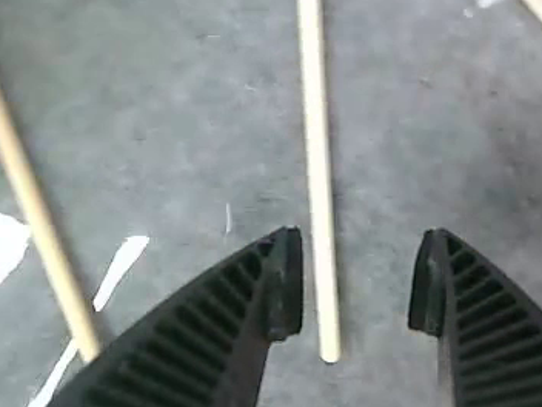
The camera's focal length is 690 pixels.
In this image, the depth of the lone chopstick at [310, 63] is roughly 20.7 cm.
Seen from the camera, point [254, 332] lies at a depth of 11.1 cm.
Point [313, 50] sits 20.6 cm from the camera.
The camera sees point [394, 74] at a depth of 20.7 cm.
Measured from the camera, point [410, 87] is 20.7 cm away.
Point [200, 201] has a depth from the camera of 21.3 cm.
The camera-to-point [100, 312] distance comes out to 21.8 cm.
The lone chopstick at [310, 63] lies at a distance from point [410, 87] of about 3.1 cm.
